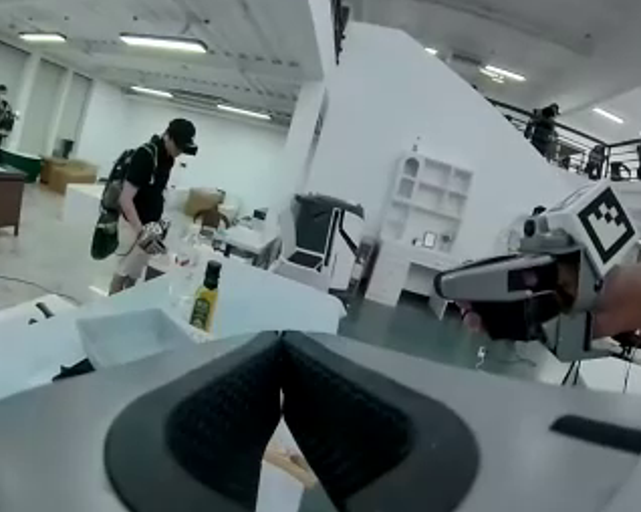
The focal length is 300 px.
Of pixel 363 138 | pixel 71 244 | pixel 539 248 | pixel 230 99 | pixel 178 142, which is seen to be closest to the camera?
pixel 539 248

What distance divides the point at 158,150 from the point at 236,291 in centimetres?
122.0

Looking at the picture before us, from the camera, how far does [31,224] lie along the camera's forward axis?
2.777 metres

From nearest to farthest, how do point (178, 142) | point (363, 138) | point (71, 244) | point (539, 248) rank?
point (539, 248), point (178, 142), point (71, 244), point (363, 138)

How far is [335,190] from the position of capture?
4002 mm

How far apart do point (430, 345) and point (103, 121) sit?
6.198 metres

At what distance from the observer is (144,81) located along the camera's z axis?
13.797 feet

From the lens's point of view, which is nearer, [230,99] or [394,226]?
[394,226]

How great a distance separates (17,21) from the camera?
237.9 centimetres

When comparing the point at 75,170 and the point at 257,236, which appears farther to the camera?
the point at 75,170

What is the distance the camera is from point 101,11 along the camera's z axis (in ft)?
7.505

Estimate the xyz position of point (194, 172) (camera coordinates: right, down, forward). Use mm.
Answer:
(-2477, -1598, 5466)

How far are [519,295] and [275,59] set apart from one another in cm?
397.0

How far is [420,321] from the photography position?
11.618 ft

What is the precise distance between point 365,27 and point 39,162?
20.264ft

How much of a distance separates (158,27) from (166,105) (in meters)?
2.000

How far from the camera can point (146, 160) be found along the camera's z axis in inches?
63.68

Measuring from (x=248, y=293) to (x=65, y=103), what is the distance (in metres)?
5.888

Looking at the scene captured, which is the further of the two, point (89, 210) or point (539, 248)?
point (89, 210)

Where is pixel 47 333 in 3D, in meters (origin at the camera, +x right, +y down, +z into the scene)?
(-0.547, 0.191, 0.489)

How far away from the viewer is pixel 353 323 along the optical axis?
299.4cm

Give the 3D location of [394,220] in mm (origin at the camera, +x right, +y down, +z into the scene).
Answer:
(965, -442, 3952)

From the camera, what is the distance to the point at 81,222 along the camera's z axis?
126.37 inches
